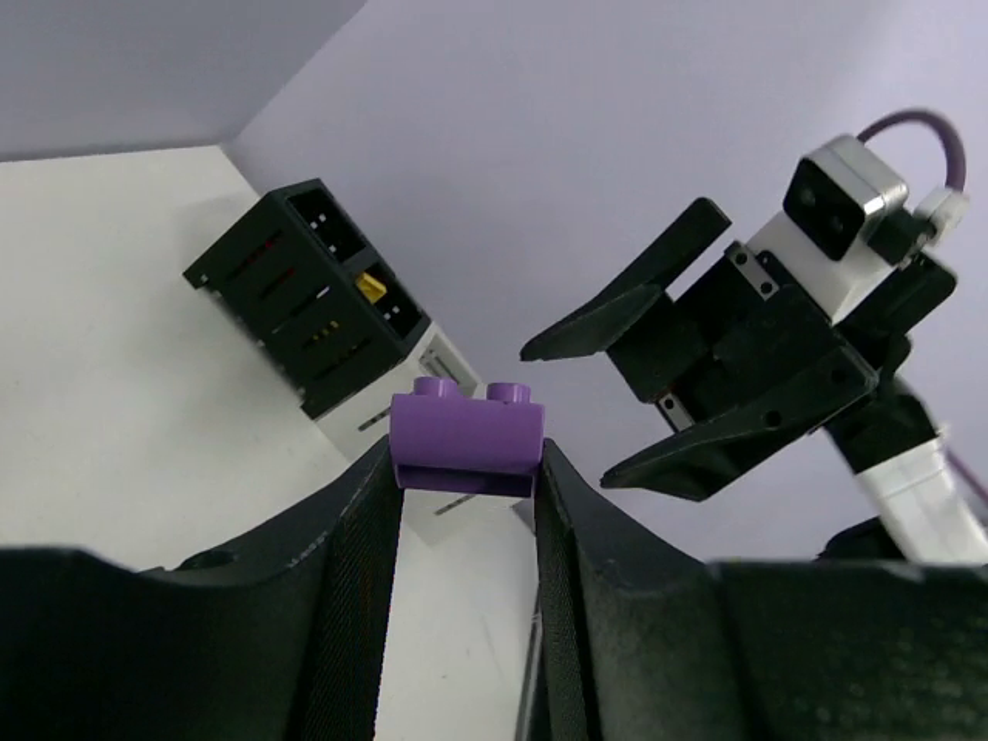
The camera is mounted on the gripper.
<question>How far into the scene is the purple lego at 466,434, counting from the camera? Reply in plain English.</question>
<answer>The purple lego at 466,434 sits 12.3 cm from the camera.</answer>
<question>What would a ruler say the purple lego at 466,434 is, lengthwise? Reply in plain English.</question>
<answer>Measured end to end, the purple lego at 466,434 is approximately 3.2 cm.</answer>
